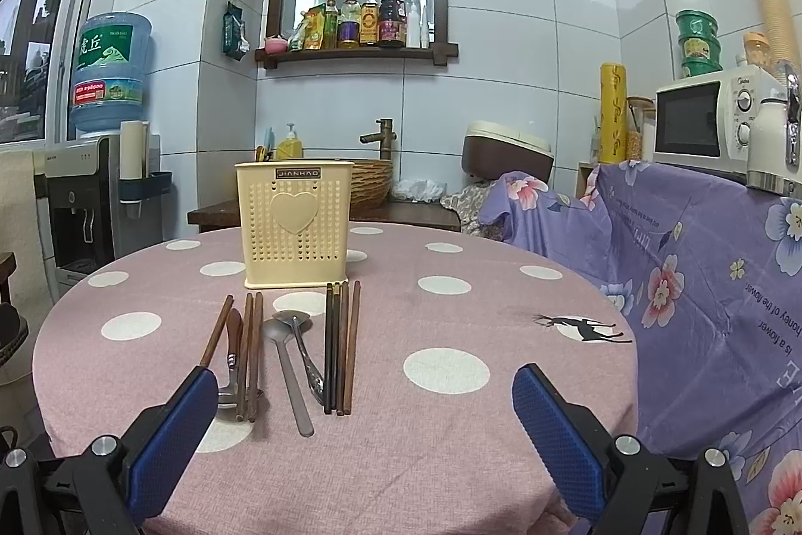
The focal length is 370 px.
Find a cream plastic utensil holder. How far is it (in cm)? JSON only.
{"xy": [295, 205], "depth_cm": 42.4}
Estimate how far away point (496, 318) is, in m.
0.377
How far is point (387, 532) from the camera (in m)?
0.141
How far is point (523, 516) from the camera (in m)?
0.148
